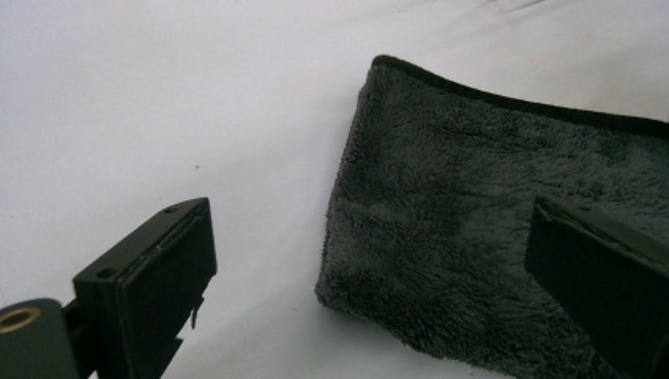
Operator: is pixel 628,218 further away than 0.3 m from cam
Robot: No.
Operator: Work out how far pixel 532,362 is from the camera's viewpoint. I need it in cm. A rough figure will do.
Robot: 12 cm.
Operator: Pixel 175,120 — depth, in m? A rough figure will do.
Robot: 0.19 m.
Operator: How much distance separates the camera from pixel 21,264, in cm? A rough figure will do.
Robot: 13 cm.
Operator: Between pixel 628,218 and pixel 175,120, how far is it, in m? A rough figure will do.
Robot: 0.24 m.
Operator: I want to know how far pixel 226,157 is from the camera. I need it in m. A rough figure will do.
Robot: 0.18 m.
